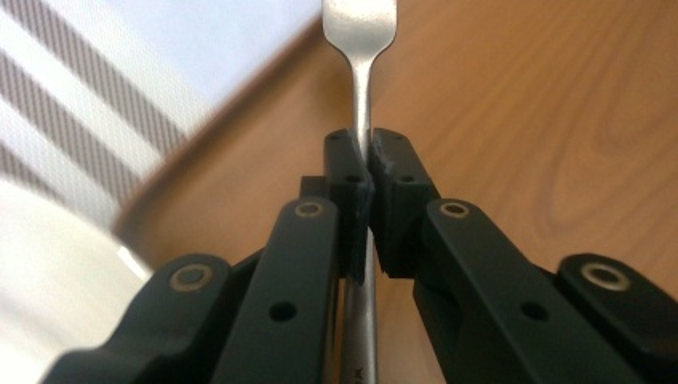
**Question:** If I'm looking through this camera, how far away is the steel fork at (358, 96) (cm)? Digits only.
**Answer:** 11.1

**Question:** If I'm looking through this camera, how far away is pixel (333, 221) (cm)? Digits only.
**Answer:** 7.5

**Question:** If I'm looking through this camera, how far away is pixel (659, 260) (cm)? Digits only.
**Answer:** 15.2

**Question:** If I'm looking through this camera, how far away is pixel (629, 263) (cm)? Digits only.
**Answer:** 15.0

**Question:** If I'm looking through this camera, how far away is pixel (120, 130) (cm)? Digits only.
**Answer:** 12.7

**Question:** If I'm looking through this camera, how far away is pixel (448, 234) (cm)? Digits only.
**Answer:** 7.0

